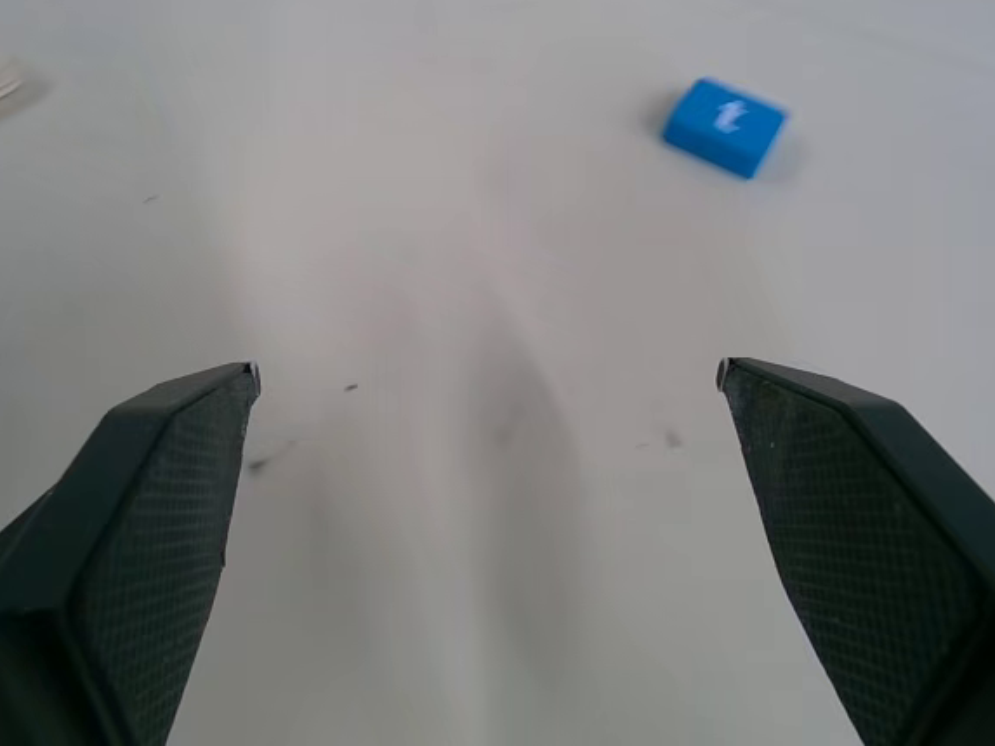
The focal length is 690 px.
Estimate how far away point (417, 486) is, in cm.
15.3
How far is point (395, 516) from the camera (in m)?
0.15
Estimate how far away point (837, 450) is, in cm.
7.3
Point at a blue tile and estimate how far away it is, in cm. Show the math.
Location: (730, 129)
Edge pixels: (677, 105), (769, 146)
Apparent size = √((769 - 677)² + (146 - 105)²) = 101 px
Real size ≈ 3.3 cm
Distance = focal length · real size / apparent size = 690 · 3.3 / 101 = 22.5 cm
